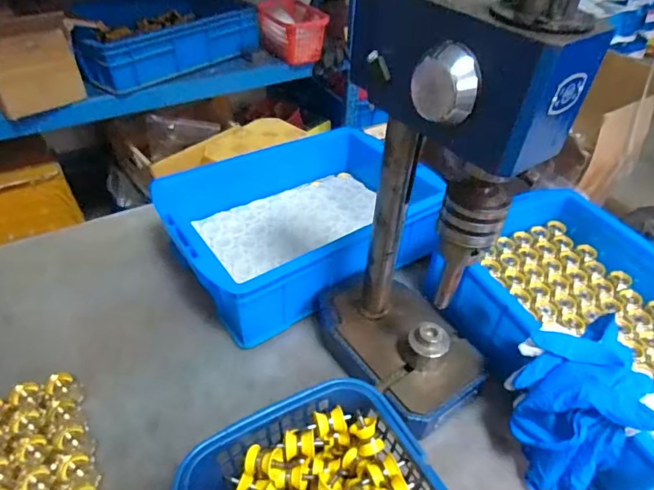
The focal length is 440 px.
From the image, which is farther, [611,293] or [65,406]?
[611,293]

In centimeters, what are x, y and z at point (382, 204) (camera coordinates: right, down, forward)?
(5.2, -3.6, 41.0)

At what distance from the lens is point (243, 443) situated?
347mm

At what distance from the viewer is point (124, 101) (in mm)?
1131

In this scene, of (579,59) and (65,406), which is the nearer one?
(579,59)

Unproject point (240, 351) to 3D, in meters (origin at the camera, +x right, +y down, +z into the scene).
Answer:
(-0.105, 0.132, 0.526)

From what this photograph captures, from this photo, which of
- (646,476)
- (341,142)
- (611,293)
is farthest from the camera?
(341,142)

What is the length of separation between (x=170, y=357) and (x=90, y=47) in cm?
83.1

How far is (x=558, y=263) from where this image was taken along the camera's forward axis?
563 mm

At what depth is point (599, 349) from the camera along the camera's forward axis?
1.259 feet

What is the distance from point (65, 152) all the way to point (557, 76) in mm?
1417

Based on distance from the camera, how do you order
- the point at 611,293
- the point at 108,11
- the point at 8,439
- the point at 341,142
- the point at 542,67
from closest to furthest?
the point at 542,67
the point at 8,439
the point at 611,293
the point at 341,142
the point at 108,11

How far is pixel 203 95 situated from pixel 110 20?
315 mm

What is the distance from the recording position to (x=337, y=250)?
0.51 m

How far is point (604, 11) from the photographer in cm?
190.3

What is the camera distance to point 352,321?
50.2 cm

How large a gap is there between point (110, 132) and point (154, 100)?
0.838 feet

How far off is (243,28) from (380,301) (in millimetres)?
1022

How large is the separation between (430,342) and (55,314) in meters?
0.48

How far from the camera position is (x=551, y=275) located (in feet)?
1.80

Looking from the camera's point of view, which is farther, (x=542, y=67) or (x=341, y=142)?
(x=341, y=142)

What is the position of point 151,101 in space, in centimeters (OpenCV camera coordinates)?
(-45.6, -36.8, 118.6)

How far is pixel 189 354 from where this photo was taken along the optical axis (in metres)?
0.52
